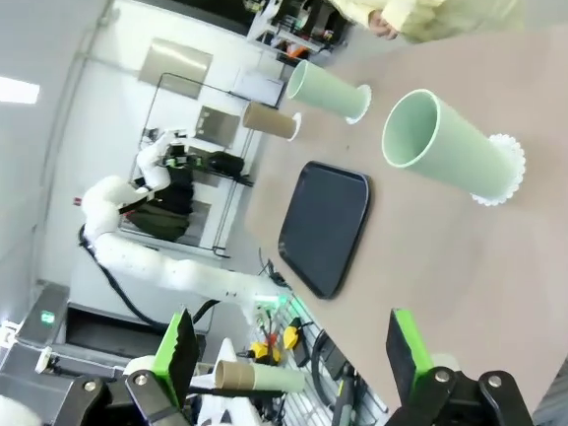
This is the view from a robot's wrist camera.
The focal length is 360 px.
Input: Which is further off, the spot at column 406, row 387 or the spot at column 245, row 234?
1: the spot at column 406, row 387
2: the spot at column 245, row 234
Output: 2
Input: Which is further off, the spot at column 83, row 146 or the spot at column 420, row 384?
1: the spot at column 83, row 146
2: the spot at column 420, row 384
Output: 1
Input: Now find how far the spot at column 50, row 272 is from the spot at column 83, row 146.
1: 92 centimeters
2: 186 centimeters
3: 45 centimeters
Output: 2
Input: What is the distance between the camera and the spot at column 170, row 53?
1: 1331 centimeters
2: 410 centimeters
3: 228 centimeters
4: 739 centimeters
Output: 2
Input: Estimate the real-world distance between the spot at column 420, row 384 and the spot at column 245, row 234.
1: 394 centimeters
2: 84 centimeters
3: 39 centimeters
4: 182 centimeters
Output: 1
